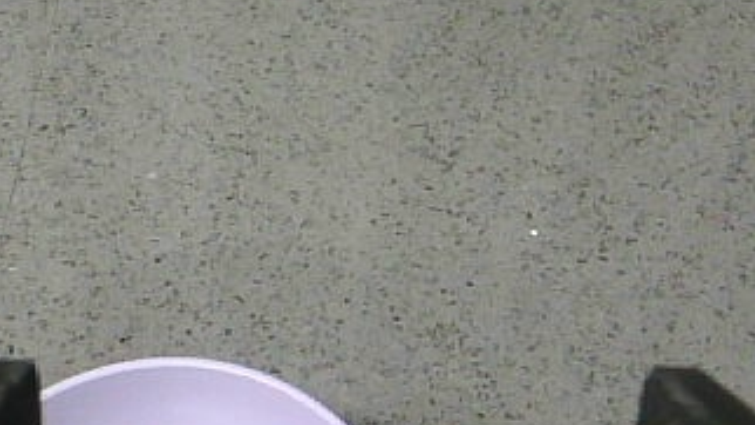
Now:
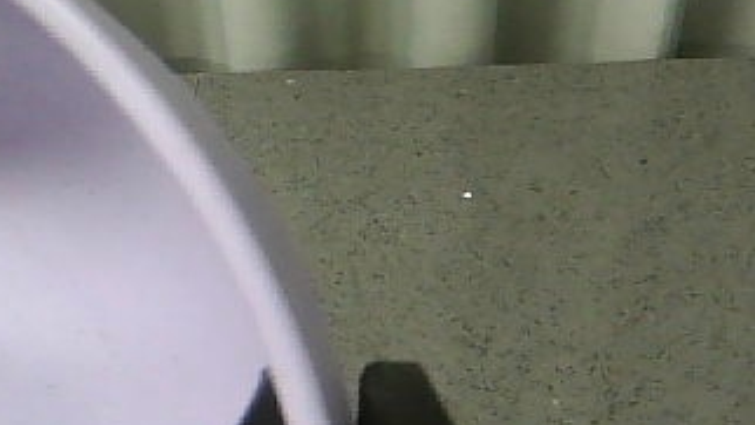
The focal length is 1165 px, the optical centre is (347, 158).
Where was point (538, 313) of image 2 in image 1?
[517, 125]
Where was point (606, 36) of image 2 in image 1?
out of view
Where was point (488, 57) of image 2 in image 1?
out of view
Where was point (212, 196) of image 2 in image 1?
moved
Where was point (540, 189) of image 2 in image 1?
out of view
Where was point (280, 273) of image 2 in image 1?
moved
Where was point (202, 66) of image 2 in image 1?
out of view
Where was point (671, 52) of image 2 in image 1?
out of view
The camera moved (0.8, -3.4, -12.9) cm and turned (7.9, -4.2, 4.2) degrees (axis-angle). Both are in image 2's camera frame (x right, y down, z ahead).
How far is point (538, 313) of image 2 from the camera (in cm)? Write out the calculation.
Same point in image 1: (517, 125)
Lens distortion: small
Corrected for the turn = (517, 125) rotated by (-7.9, 4.2, -4.2) degrees = (609, 271)
Parallax in x = 609 - 538 = 71 px
Pixels from centre = 609 - 347 = 262 px
Depth = (focal length * move right - pixels from centre * move ahead) / parallax = (1165 * 0.8 - 262 * (-12.9)) / 71 = (932 - (-3379.8)) / 71 = 4311.8 / 71 = 60.7 cm
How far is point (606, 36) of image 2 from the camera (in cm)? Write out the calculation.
Same point in image 1: out of view, so can't triangulate
Depth by eye ≈ 75.6 cm
